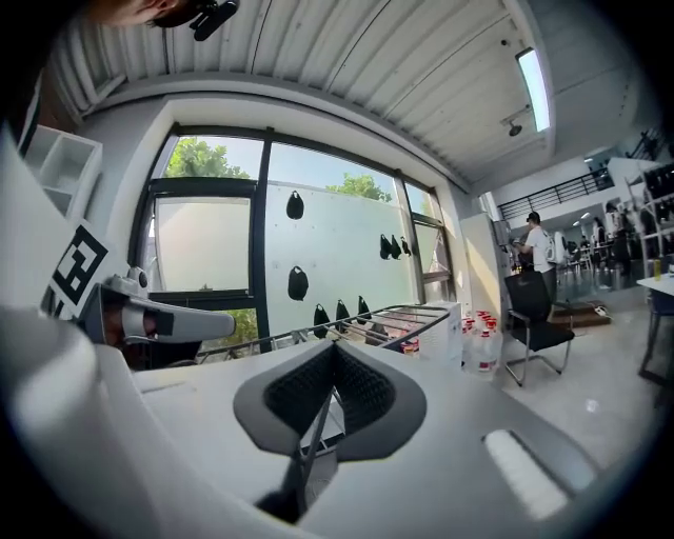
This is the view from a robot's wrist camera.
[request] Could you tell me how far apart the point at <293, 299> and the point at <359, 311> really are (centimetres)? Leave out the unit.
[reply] 59.2
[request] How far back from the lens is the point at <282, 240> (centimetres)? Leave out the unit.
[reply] 116.9
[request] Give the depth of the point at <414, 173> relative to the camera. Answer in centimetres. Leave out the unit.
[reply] 198.5
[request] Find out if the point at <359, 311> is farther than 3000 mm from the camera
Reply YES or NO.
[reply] NO
